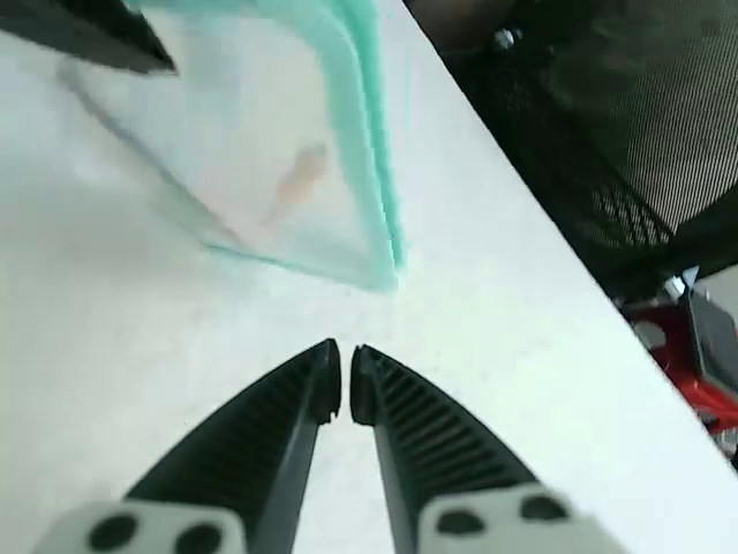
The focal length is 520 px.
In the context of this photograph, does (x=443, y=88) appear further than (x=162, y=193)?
Yes

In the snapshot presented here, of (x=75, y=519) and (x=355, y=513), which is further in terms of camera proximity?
(x=355, y=513)

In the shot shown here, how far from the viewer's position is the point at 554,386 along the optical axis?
1.367 ft

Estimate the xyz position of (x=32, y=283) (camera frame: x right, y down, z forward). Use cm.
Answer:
(-17.0, 0.3, 25.6)

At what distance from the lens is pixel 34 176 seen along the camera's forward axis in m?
0.277

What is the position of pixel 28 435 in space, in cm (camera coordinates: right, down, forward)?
(-15.6, 7.0, 23.0)

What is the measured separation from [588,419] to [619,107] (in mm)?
387

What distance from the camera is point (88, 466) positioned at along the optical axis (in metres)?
0.237

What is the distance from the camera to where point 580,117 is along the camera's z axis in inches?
26.46

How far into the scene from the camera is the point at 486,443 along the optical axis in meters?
0.096

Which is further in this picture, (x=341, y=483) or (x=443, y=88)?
(x=443, y=88)

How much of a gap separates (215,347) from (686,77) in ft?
1.833

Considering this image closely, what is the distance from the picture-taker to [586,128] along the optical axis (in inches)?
26.45

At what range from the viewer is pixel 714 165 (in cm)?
57.9

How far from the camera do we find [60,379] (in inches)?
9.67

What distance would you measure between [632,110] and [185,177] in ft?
1.700

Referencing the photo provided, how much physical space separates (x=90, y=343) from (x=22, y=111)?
14.0cm

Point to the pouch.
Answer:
(290, 150)
